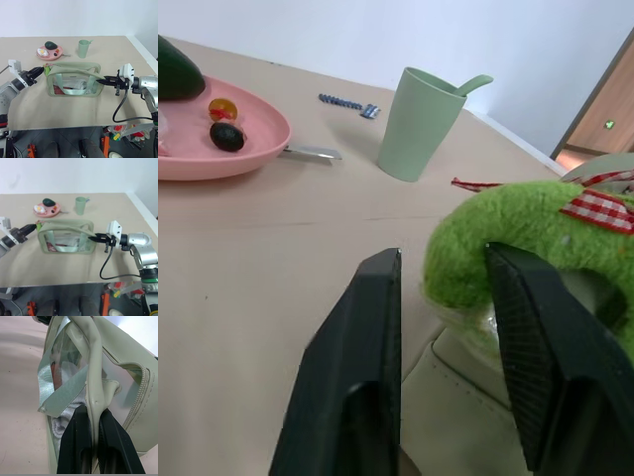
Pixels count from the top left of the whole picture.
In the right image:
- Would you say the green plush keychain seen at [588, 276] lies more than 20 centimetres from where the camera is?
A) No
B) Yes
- A
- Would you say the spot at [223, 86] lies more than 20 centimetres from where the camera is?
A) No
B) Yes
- B
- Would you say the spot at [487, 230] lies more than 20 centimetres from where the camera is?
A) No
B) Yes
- A
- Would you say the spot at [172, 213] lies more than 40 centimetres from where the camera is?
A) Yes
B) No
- B
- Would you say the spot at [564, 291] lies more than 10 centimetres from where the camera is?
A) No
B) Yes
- A
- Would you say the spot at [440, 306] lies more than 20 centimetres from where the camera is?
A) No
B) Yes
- A
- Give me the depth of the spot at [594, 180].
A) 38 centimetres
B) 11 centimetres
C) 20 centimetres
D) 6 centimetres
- B
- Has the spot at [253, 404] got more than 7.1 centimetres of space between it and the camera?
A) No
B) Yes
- B
